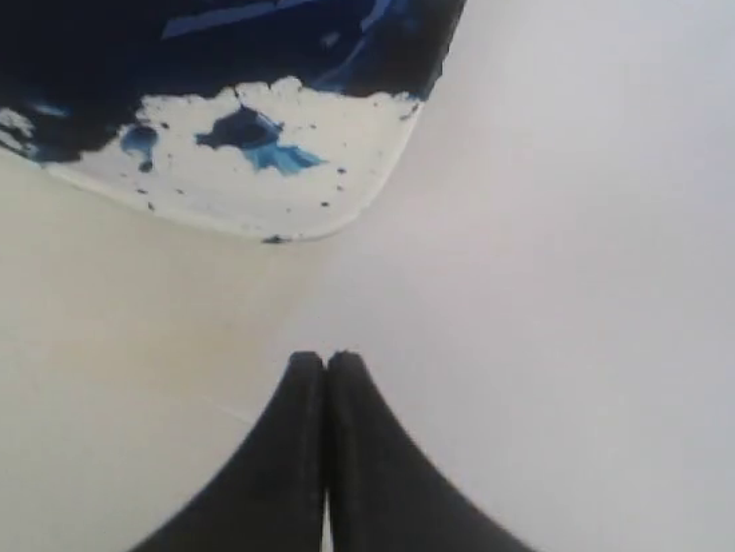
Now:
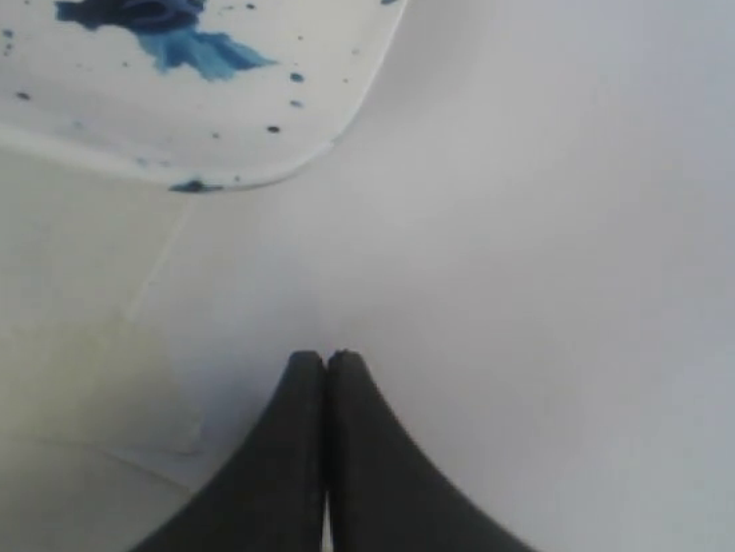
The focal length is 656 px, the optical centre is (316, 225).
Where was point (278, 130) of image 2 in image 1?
[328, 204]
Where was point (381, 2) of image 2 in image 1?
[399, 118]
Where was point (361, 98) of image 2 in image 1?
[382, 182]
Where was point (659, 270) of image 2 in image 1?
[658, 307]
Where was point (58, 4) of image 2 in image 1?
[196, 136]
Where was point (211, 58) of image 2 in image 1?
[287, 161]
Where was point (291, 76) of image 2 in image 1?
[338, 170]
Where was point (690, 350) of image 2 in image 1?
[689, 374]
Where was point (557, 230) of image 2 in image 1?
[561, 274]
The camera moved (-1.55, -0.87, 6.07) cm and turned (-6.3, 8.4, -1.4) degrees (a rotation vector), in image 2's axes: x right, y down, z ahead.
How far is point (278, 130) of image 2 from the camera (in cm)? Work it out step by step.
Same point in image 1: (328, 204)
Lens distortion: small
Corrected for the turn = (328, 204) rotated by (6.3, -8.4, 1.4) degrees = (232, 130)
Disparity in x = 232 - 278 = -46 px
Pixels from centre = 232 - 316 = -84 px
Depth = (focal length · move right - pixels from centre · move ahead) / disparity = (656 · (-1.55) - (-84) · 6.07) / (-46) = (-1016.8 - (-509.88)) / (-46) = -506.92 / (-46) = 11.0 cm
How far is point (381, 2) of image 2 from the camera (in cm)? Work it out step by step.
Same point in image 1: (399, 118)
Lens distortion: small
Corrected for the turn = (399, 118) rotated by (6.3, -8.4, 1.4) degrees = (307, 44)
Disparity in x = 307 - 381 = -74 px
Pixels from centre = 307 - 316 = -9 px
Depth = (focal length · move right - pixels from centre · move ahead) / disparity = (656 · (-1.55) - (-9) · 6.07) / (-74) = (-1016.8 - (-54.63)) / (-74) = -962.17 / (-74) = 13.0 cm
